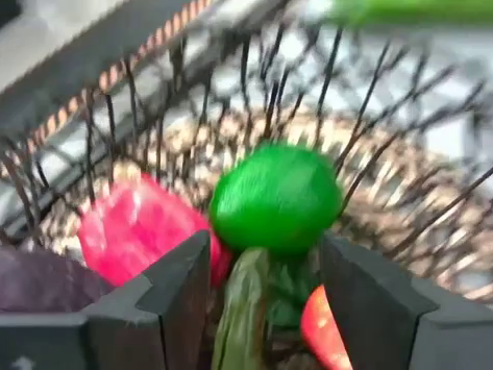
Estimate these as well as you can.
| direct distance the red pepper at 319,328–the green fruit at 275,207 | 63 mm. |
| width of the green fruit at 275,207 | 74 mm. |
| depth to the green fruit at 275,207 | 181 mm. |
